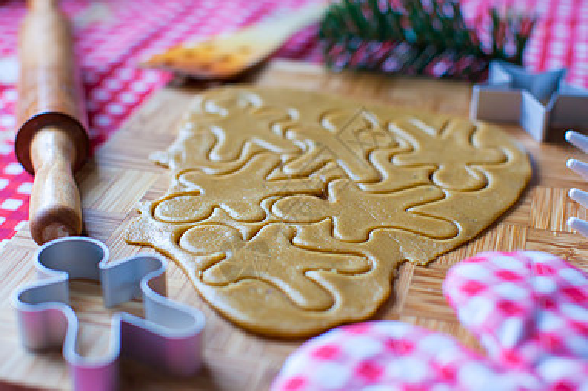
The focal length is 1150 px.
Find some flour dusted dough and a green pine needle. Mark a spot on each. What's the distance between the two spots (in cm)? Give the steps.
Flour dusted dough: at (319, 202), depth ≈ 72.9 cm
Green pine needle: at (417, 34), depth ≈ 91.8 cm
Gap across the image ≈ 15.6 cm
Depth gap = 91.8 − 72.9 = 18.9 cm
Distance = √(gap across the image² + depth gap²) = √(15.6² + 18.9²) = 24.5 cm
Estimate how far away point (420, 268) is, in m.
0.679
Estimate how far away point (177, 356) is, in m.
0.597
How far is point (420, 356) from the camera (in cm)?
58.8
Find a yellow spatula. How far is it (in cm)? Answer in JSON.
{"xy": [234, 46], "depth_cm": 95.6}
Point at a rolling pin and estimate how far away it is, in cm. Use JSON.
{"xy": [50, 116], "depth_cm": 76.6}
